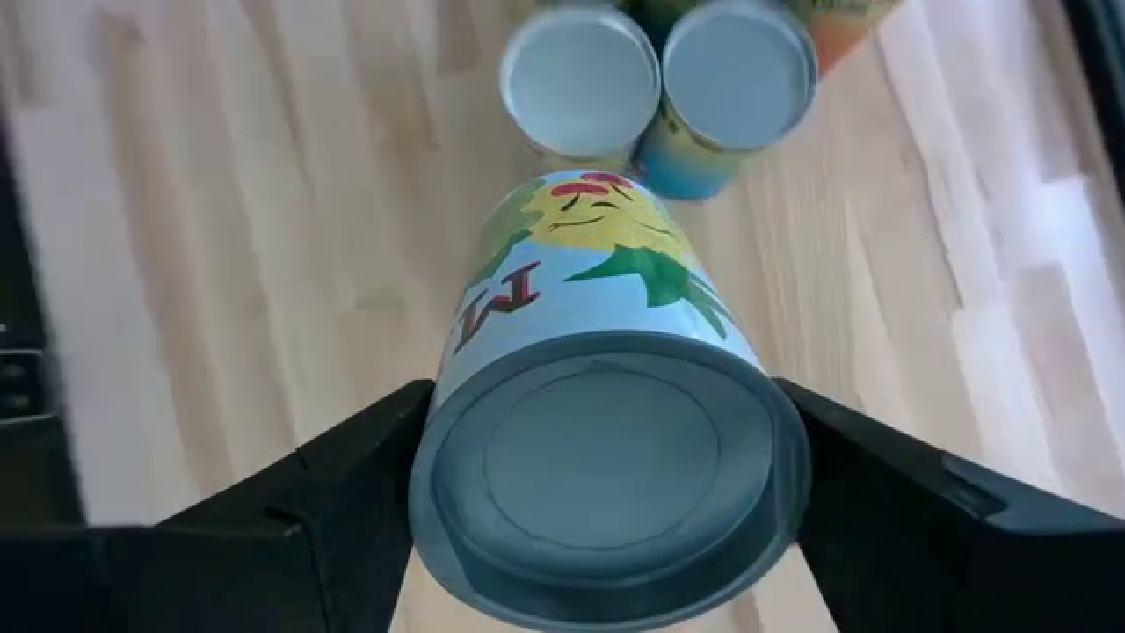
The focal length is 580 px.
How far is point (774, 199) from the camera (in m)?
0.39
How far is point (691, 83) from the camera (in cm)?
25.6
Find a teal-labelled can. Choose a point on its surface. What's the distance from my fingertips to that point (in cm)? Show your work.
Where the fingertips would meet: at (613, 412), depth ≈ 10.9 cm
Teal-labelled can: at (740, 53), depth ≈ 25.7 cm
Ahead = object depth - fingertip depth = 25.7 - 10.9 = 14.8 cm
Right of the fingertips ≈ 7.2 cm
Down from the fingertips ≈ -13.6 cm
Straight-line distance = √(ahead² + right² + down²) = √(14.8² + 7.2² + (-13.6)²) = 21.4 cm
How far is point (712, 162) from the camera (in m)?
0.28
